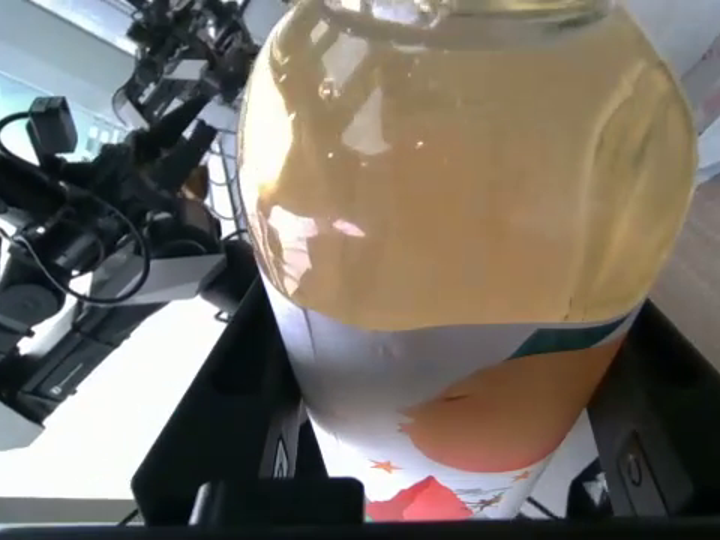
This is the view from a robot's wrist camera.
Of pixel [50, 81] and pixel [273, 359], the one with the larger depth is pixel [50, 81].
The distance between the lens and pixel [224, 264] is 53.5 cm.
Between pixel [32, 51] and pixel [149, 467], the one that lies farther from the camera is pixel [32, 51].
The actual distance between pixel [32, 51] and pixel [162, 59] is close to 235.3 cm.
